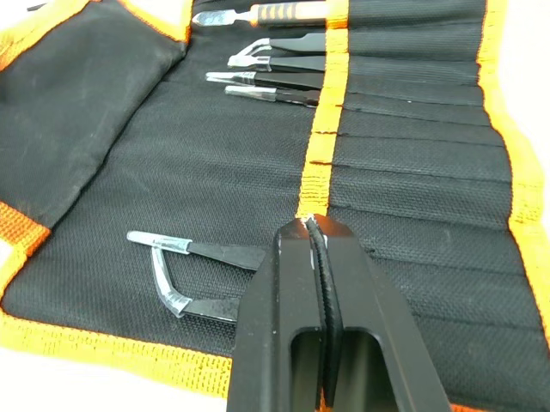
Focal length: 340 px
Depth of point (79,296) from the viewer? No need to be exact. Reply in plain English.
Answer:
Approximately 4 inches.
Give me the direct distance from point (302,293) to point (238,172). No need to be exact. Reply in plain English.
Answer:
It comes to 3 inches.
Which is the far one, point (491,357) or point (64,63)? Reply in plain English.
Answer:
That's point (64,63).
Which one is more distant from the lens: point (238,172) or point (79,334)? Reply in plain English.
Answer:
The more distant is point (238,172).
Okay, point (302,293) versus point (134,372): which one's closer to the camera? Reply in plain English.
Answer:
It looks like point (302,293) is nearer.
Give me the direct distance from point (64,63) to point (79,334). No need to be exact. Reply in plain English.
Answer:
4 inches
